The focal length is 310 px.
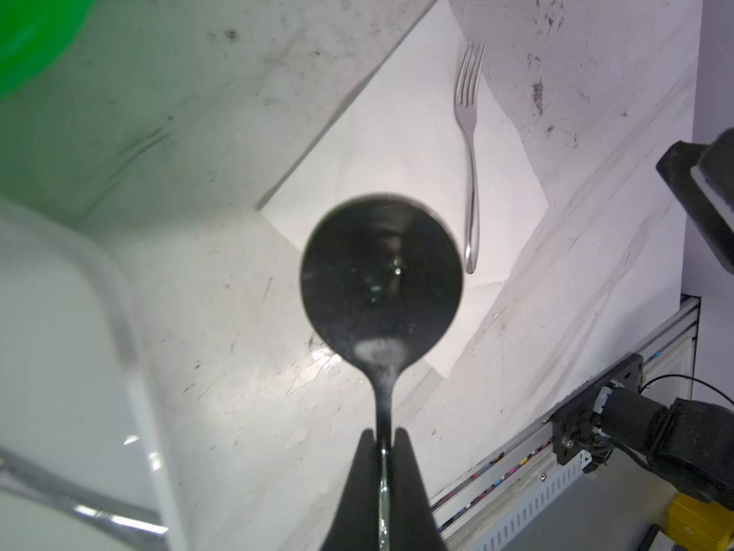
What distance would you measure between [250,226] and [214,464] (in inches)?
5.59

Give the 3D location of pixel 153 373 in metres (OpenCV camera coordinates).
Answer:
(-0.118, 0.051, 0.182)

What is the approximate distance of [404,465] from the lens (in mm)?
77

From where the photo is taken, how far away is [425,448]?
0.28 metres

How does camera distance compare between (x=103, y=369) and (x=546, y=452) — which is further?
(x=546, y=452)

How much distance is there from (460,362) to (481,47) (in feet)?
0.82

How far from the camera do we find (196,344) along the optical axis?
18.9 centimetres

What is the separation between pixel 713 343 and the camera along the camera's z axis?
20.53 inches

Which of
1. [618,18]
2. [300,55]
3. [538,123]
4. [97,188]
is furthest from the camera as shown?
[618,18]

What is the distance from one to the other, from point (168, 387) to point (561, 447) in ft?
1.39

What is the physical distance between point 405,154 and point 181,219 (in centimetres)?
14.9

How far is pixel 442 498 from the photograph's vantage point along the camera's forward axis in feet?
0.99

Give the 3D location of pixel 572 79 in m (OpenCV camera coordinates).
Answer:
(0.205, -0.183, 0.293)

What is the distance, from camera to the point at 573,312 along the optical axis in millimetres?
352

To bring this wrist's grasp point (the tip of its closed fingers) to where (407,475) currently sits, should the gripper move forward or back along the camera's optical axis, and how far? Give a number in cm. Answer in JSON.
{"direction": "back", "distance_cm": 2.0}

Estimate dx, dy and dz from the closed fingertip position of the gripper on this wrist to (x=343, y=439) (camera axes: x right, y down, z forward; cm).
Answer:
(-2.3, 6.8, 14.8)

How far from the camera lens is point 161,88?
0.538 feet

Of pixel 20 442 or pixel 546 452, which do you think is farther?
pixel 546 452

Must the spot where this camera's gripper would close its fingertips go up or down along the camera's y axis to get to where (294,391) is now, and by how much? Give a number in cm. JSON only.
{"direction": "down", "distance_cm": 2.5}

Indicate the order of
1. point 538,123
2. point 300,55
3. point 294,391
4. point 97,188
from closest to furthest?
point 97,188
point 300,55
point 294,391
point 538,123

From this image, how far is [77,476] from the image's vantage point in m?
0.17

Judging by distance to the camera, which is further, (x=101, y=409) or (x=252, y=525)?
(x=252, y=525)

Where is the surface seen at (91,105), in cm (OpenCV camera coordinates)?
(-13.0, -7.5, 15.5)

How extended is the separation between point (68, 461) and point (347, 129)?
23.0 cm

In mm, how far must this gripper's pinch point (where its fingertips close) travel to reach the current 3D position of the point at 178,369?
147

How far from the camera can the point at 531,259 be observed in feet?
1.00

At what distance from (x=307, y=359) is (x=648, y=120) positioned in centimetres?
48.3
